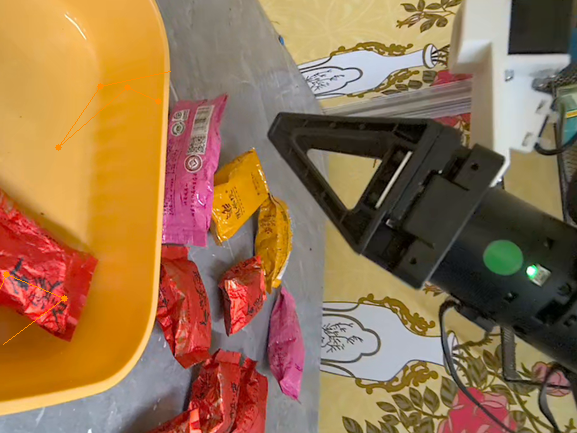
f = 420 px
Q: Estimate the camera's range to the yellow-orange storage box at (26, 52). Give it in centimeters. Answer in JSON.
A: {"answer_cm": 24.4}
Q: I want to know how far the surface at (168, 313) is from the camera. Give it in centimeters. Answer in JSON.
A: {"answer_cm": 34.5}
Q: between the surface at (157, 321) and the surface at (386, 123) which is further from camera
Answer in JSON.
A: {"answer": "surface at (157, 321)"}
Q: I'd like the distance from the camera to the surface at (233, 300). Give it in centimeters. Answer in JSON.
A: {"answer_cm": 44.0}
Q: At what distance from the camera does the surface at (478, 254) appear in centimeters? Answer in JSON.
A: {"answer_cm": 23.0}
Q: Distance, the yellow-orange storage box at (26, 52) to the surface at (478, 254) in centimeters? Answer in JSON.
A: {"answer_cm": 28.1}
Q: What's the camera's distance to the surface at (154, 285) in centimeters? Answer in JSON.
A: {"answer_cm": 25.9}
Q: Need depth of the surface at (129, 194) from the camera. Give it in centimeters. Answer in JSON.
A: {"answer_cm": 27.6}
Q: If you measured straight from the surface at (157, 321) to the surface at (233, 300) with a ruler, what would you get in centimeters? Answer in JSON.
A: {"answer_cm": 9.8}
